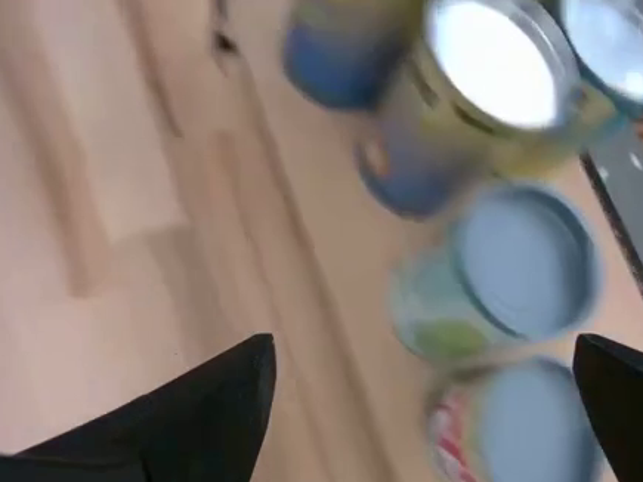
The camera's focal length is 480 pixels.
To pick up the small teal can @ (500, 289), how wide is it across?

approximately 2.2 in

What distance separates the grey-lidded can @ (618, 31) from the small teal can @ (500, 289)?

approximately 5.4 in

Range to the small teal can @ (500, 289)?

approximately 6.9 in

